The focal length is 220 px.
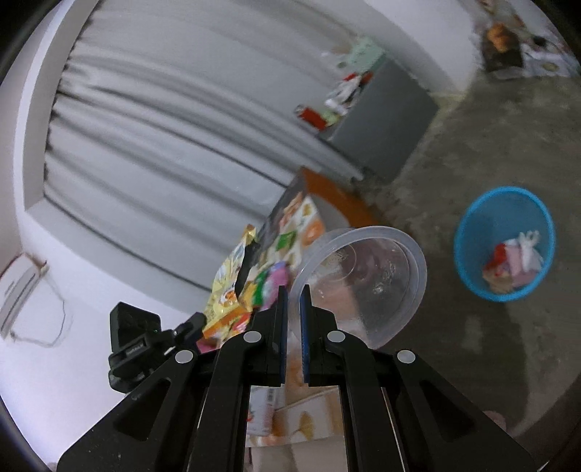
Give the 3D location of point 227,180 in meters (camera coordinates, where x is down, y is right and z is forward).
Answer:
(-0.311, -0.372, 1.158)

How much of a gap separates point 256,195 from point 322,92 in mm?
702

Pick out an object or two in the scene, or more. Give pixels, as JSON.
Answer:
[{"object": "clear plastic tub", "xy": [367, 283]}, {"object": "blue basket", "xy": [505, 243]}, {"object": "yellow snack bag", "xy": [229, 287]}]

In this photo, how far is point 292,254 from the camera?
20.94 inches

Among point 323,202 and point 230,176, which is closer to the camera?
point 323,202

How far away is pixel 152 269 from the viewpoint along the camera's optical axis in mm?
1444

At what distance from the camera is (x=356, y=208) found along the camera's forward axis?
3.082 ft

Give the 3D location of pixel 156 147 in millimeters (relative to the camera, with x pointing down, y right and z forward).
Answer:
(-499, -769, 986)

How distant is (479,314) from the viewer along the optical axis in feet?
1.38

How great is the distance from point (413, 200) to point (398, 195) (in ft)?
0.35

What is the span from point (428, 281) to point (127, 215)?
5.649 ft

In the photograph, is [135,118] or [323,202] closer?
[323,202]

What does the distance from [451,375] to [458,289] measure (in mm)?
256

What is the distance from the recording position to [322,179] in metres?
1.00

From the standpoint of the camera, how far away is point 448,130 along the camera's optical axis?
0.75 meters

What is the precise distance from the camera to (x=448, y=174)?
70.0 centimetres

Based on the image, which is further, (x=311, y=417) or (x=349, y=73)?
(x=349, y=73)

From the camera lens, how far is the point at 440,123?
809mm
